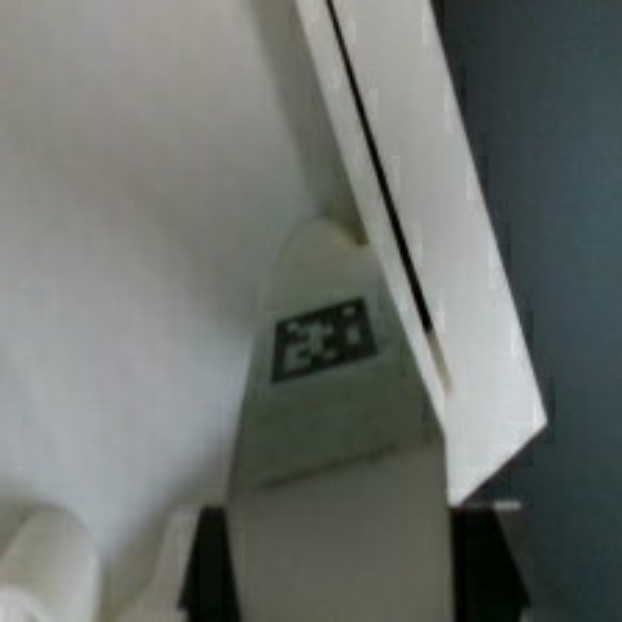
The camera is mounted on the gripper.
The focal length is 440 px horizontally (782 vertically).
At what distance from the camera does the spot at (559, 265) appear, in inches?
6

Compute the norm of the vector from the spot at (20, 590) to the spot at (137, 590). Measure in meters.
0.04

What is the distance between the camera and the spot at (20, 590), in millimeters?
142

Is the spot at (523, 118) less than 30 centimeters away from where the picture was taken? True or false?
true

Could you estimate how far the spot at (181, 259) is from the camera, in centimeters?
15

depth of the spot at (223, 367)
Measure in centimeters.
16

